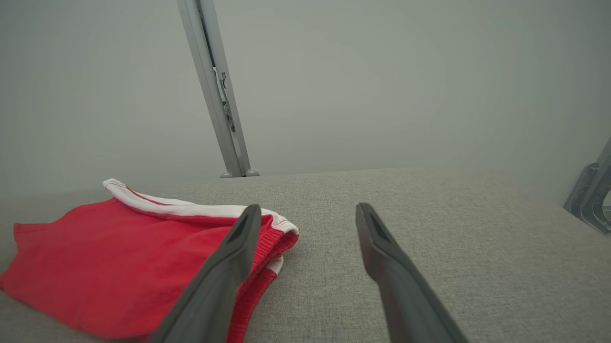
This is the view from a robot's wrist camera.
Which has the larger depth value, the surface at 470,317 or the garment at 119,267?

the garment at 119,267

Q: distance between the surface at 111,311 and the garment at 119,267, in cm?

about 5.8 centimetres

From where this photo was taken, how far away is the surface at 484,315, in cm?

about 16.1 centimetres

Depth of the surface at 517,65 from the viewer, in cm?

about 49.6 centimetres

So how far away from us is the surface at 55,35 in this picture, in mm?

about 514 millimetres

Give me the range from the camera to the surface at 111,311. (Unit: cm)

about 14.7 centimetres

